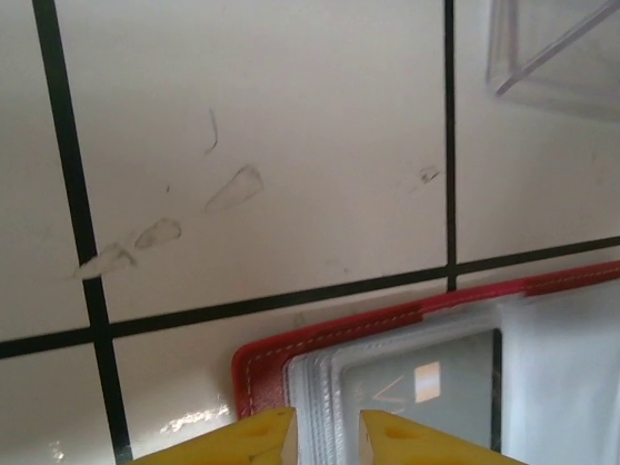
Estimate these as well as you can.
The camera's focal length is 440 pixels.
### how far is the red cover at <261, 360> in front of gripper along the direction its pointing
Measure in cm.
2.0

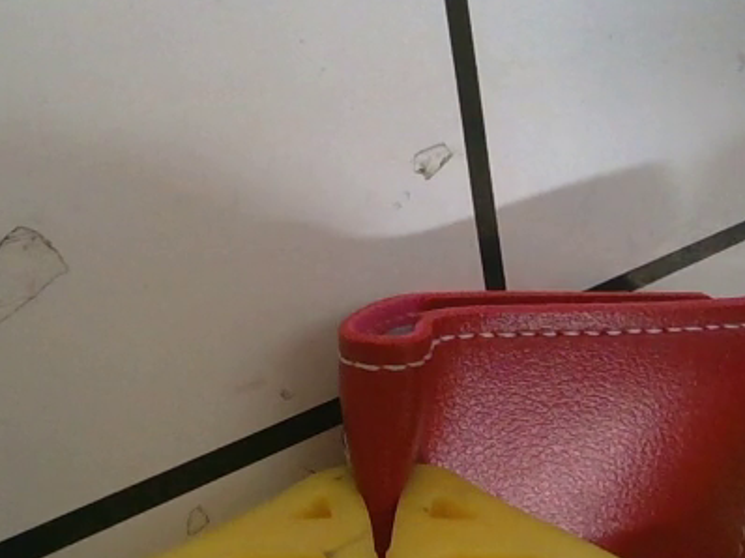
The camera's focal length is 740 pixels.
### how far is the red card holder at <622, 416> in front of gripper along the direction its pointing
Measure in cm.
1.4

